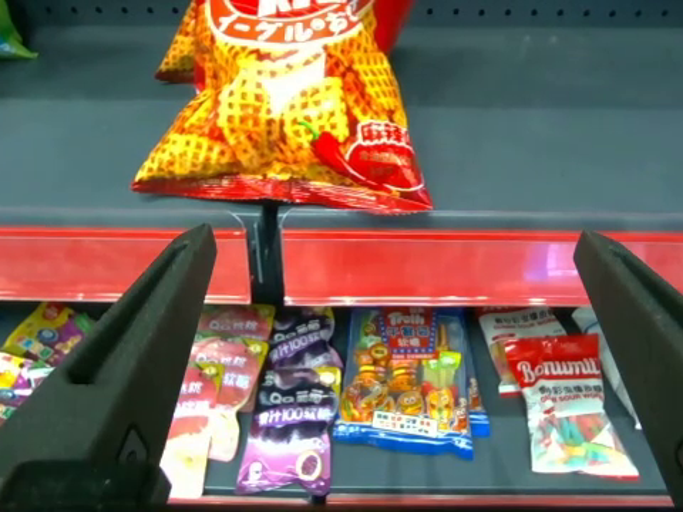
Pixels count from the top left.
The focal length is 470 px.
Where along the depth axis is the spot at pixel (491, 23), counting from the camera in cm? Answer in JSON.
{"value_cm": 44.8}
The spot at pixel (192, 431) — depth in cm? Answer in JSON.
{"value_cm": 55.4}
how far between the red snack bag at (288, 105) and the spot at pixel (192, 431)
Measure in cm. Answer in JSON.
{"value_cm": 46.8}
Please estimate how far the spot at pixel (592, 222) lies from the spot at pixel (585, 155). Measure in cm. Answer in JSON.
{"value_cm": 6.9}
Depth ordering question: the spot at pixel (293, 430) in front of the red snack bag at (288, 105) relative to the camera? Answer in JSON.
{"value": false}
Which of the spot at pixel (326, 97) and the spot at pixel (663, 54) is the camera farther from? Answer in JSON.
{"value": "spot at pixel (663, 54)"}
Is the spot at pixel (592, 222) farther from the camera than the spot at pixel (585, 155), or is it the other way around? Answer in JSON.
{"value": "spot at pixel (585, 155)"}
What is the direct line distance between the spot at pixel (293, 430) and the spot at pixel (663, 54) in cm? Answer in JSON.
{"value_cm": 54.2}
